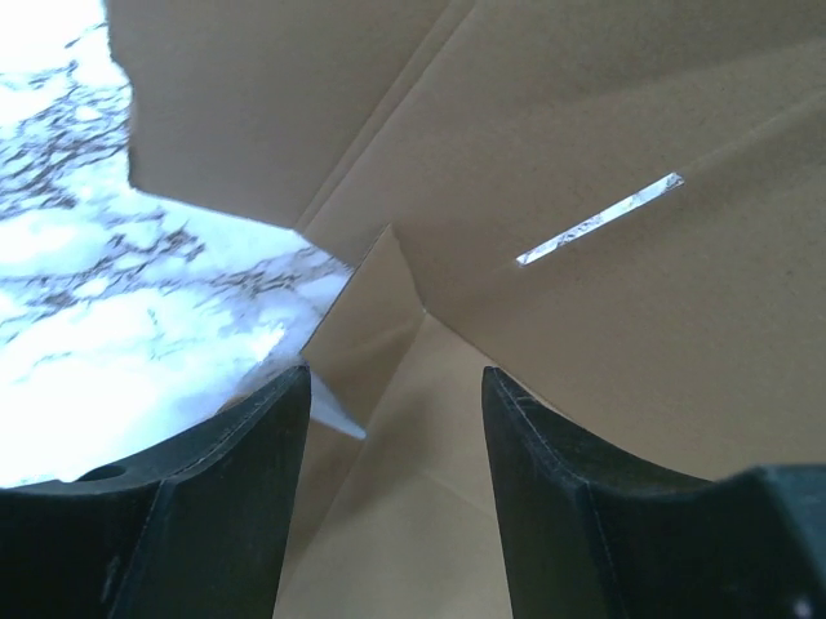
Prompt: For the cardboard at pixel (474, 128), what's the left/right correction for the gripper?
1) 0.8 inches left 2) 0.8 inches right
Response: 2

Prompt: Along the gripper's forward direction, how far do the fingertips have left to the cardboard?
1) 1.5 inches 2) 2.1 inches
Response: 1

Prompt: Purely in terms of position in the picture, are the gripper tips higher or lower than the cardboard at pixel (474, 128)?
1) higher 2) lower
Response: 2

